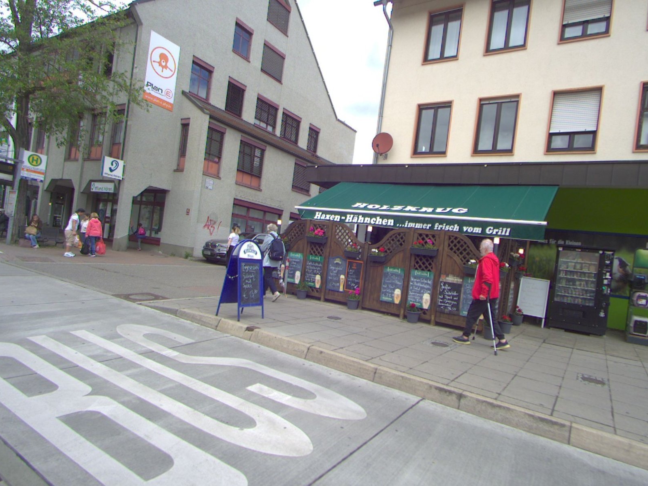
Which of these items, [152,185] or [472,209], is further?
[152,185]

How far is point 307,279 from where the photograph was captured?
32.7 ft

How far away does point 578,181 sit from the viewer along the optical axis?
8589 mm

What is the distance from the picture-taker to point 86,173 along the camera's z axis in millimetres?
20222

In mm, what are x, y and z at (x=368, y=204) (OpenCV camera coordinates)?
(1126, -930, 9981)

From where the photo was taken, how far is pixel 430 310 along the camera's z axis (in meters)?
8.08

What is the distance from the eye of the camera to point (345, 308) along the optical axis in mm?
9039

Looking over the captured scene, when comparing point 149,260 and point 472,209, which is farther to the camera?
point 149,260

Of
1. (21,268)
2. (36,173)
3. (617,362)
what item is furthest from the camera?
(36,173)

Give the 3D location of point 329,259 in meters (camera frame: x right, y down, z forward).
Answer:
(0.13, 0.38, 9.55)

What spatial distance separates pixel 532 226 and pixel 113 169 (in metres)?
16.8

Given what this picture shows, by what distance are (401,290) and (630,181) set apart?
5209mm

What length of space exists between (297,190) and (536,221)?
19.6 meters

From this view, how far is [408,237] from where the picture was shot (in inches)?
333

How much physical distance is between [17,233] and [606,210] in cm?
2022

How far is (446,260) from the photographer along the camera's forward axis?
796 cm

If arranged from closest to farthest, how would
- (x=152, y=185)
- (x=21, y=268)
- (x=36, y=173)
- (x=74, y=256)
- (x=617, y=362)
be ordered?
1. (x=617, y=362)
2. (x=21, y=268)
3. (x=74, y=256)
4. (x=36, y=173)
5. (x=152, y=185)

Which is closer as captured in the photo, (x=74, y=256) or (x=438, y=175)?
(x=438, y=175)

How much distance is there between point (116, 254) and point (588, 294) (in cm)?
1648

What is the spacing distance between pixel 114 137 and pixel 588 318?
2019cm

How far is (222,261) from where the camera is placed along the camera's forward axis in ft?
58.9

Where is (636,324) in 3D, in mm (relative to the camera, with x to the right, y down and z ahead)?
(7153, 1795, 8803)

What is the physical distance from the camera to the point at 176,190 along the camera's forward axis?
19.7 m
